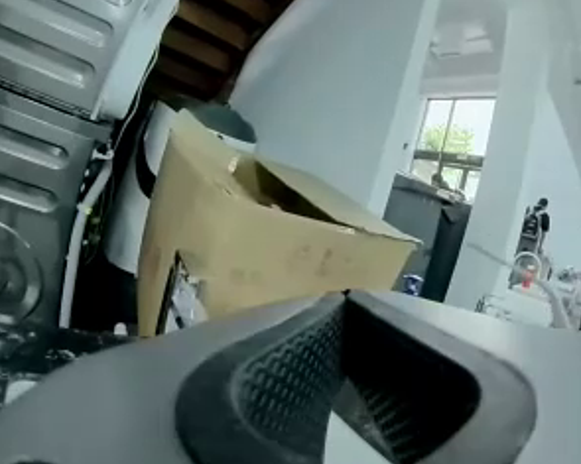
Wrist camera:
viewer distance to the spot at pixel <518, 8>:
1178mm
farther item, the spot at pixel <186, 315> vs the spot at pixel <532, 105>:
the spot at pixel <532, 105>
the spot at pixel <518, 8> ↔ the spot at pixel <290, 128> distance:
1694mm
